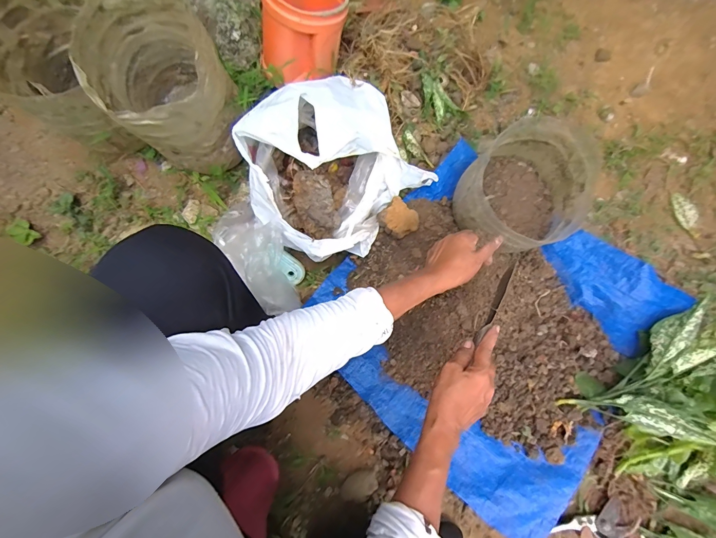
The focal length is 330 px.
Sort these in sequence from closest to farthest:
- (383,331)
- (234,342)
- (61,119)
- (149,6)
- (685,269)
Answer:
1. (234,342)
2. (383,331)
3. (149,6)
4. (61,119)
5. (685,269)

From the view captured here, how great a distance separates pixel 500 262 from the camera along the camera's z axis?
2.032 feet

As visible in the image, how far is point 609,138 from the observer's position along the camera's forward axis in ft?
2.22

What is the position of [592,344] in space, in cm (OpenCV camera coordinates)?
(42.7, 13.8, 60.7)

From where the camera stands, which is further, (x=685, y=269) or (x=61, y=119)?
(x=685, y=269)

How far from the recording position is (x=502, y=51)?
714 mm

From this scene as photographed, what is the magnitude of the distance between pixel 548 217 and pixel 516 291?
5.81 inches

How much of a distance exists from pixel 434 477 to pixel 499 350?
12.61 inches

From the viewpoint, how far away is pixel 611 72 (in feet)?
2.23

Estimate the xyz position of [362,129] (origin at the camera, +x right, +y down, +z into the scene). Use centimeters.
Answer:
(0.8, -23.2, 55.4)

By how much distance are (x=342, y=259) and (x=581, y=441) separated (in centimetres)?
54.2

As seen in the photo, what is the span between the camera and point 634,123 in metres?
0.67

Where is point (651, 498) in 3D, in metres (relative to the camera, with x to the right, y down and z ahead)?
(0.501, 0.392, 0.571)

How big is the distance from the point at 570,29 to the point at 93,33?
860mm

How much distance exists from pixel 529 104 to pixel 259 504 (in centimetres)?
89.4

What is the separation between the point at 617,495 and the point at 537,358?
9.87 inches

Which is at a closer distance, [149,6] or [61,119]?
[149,6]

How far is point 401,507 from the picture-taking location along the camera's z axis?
34.1cm

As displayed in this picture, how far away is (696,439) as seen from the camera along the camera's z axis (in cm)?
51.5

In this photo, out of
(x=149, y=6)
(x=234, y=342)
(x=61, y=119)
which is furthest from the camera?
(x=61, y=119)

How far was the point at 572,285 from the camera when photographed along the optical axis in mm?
626

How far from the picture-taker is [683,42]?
0.65 m

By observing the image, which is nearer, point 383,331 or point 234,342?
point 234,342
